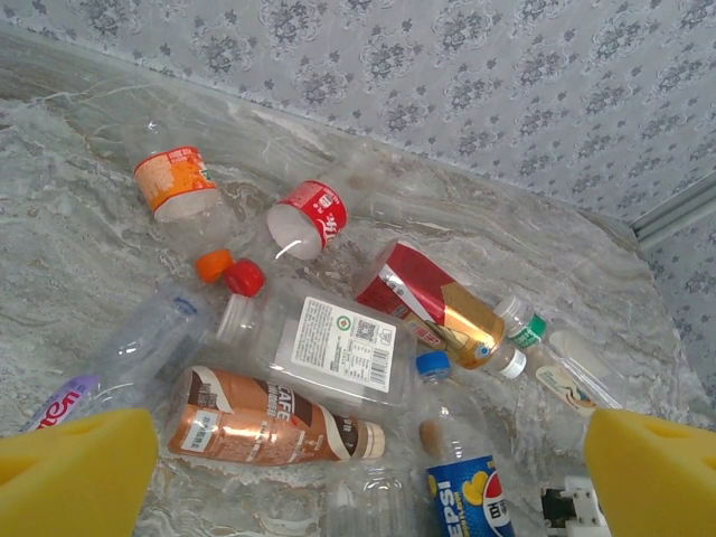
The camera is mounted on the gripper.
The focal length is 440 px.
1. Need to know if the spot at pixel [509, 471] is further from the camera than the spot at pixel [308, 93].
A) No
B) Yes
A)
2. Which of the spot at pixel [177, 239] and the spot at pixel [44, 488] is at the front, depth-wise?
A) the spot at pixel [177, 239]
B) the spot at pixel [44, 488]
B)
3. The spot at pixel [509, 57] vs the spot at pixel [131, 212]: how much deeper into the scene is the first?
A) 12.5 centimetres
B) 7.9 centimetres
A)
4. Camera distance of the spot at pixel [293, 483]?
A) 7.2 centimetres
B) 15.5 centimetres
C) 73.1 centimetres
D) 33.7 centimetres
D)
